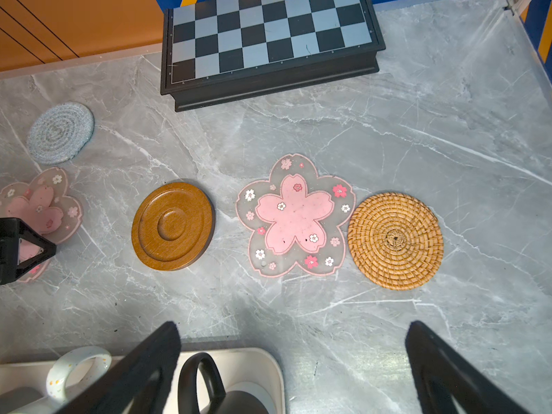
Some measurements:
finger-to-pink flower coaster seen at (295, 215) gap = 20.7 centimeters
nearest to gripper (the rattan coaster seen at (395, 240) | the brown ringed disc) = the rattan coaster
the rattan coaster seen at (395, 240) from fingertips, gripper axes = right: 12.5 centimeters, down: 7.5 centimeters and forward: 16.2 centimeters
